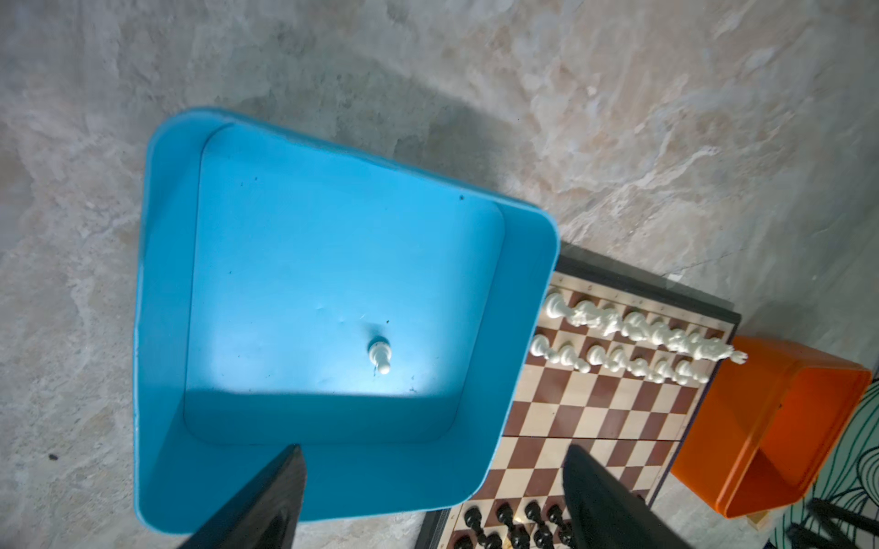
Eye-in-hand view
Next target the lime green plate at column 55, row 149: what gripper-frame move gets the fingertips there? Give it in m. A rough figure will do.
I don't see a lime green plate.

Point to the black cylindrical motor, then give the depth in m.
The camera can't see the black cylindrical motor from here.

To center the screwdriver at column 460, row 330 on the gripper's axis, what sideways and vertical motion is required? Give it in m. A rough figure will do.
I can't tell, because I don't see any screwdriver.

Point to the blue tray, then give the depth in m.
column 143, row 284, 0.11 m

